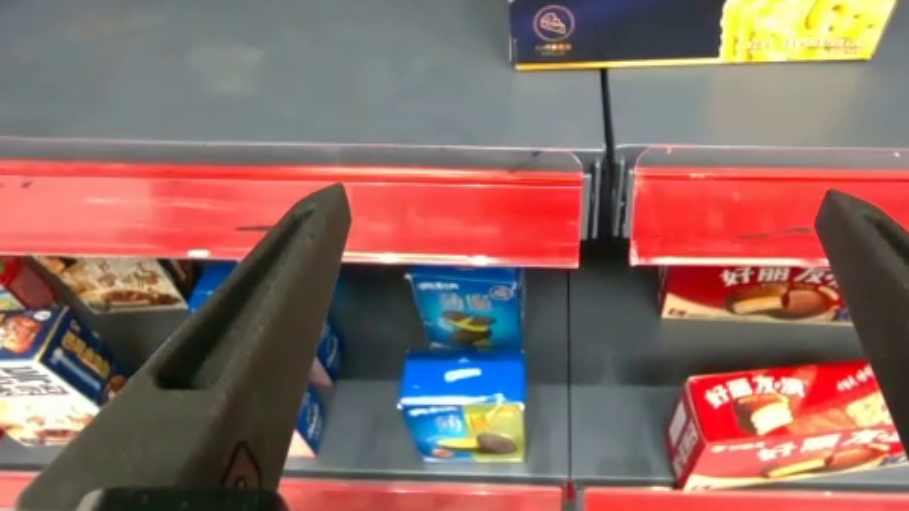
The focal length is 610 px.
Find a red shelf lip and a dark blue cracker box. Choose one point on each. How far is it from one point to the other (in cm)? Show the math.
Red shelf lip: at (437, 215), depth ≈ 23.6 cm
Dark blue cracker box: at (461, 403), depth ≈ 45.7 cm
Difference in the image plane ≈ 14.0 cm
Depth difference = 45.7 - 23.6 = 22.1 cm
Distance = √(difference in the image plane² + depth difference²) = √(14.0² + 22.1²) = 26.2 cm
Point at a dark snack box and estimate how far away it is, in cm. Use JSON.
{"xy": [773, 424], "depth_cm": 46.6}
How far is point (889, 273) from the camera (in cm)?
10.2
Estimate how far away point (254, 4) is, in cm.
30.4
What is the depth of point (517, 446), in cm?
52.1
